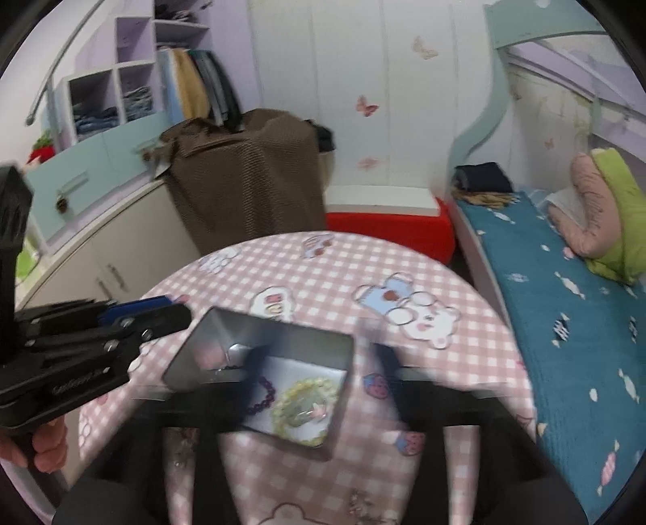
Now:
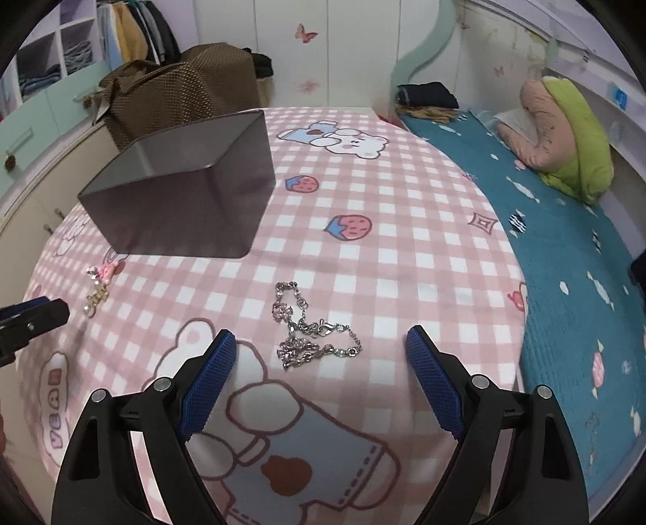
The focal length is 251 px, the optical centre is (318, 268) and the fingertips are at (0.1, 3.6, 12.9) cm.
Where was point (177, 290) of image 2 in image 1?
[270, 476]
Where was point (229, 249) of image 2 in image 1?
[315, 454]
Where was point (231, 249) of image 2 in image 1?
[317, 454]
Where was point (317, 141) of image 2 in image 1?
[393, 313]
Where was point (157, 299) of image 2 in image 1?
[252, 478]
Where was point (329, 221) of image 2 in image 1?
[398, 435]
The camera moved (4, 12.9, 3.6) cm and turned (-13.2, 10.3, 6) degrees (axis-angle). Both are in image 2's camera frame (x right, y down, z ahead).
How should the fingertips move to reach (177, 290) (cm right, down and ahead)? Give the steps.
Same point in image 1: (270, 476)
Lens distortion: too large to triangulate
Estimated depth ≈ 14.7 cm
Right of the camera ≈ -9.4 cm
Down from the camera ≈ 1.5 cm
From the fingertips = (right, down, depth) − fingertips = (-9.4, 1.5, 14.7) − (0.1, 3.6, 12.9) = (-9.5, -2.1, 1.8) cm
Is that point where the fingertips would close? no
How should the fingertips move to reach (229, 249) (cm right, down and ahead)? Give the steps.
Same point in image 1: (315, 454)
Lens distortion: too large to triangulate
Estimated depth ≈ 15.5 cm
Right of the camera ≈ -5.8 cm
Down from the camera ≈ -1.2 cm
From the fingertips = (right, down, depth) − fingertips = (-5.8, -1.2, 15.5) − (0.1, 3.6, 12.9) = (-5.9, -4.8, 2.6) cm
Is that point where the fingertips would close? no
